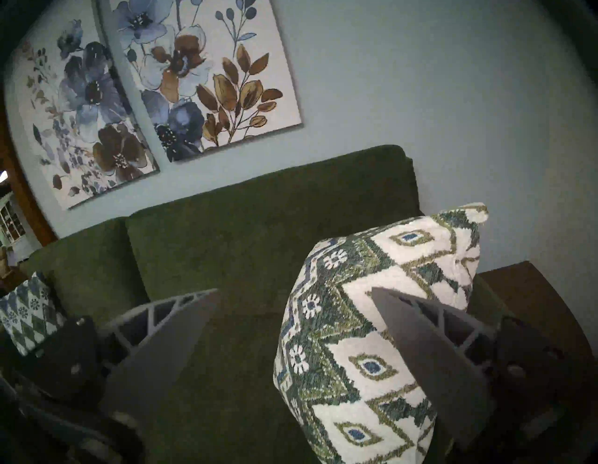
The depth at the point at (137, 379) is 5.8 cm.
Seen from the camera, the point at (473, 182) lies at a depth of 97.2 cm.
Along the camera's viewing axis, the point at (215, 101) is 83.5 cm out.
The estimated depth of the point at (429, 190) from the camera is 101.3 cm.
The camera is separated from the point at (491, 216) by 105.7 cm.
As the crow flies, the point at (429, 190) to the point at (491, 216) is 41.9 cm.
From where the picture was taken, the point at (336, 77) is about 80.0 cm away.
From the lens, the point at (361, 405) is about 23.6 cm away.
